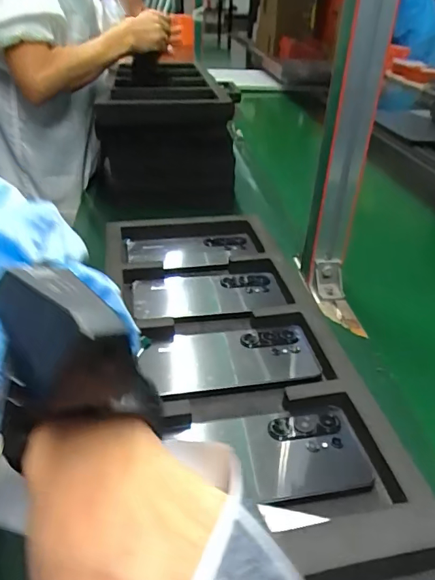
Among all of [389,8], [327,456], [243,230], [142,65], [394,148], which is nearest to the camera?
[327,456]

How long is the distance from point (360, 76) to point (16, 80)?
0.51 m

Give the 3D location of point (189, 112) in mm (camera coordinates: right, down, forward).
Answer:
(-44, -274, 715)

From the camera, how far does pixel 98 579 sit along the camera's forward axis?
0.14 meters

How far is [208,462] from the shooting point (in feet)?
0.63

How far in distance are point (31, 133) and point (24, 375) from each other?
0.75m

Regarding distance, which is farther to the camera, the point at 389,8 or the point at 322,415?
the point at 389,8

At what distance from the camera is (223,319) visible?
50.3 centimetres

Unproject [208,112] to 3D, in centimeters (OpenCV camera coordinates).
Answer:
(-1.5, -28.1, 73.0)

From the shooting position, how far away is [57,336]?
150 mm

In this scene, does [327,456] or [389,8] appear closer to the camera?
[327,456]

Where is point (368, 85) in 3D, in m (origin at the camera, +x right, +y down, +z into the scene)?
(0.208, -0.281, 0.636)

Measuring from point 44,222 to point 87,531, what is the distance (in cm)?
15.3

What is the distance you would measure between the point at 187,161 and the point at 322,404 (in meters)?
0.52

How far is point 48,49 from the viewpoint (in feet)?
2.23

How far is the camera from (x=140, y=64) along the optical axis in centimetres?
86.1

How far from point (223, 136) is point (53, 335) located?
67.2 centimetres

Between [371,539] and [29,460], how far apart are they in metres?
0.14

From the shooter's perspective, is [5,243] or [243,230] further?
[243,230]

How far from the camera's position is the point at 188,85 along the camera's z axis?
832 millimetres

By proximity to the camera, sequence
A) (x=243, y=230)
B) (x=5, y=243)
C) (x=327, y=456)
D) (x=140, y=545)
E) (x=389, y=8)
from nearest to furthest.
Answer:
(x=140, y=545)
(x=5, y=243)
(x=327, y=456)
(x=389, y=8)
(x=243, y=230)

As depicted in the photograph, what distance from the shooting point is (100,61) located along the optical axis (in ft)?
2.34

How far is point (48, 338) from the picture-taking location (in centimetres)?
15.3
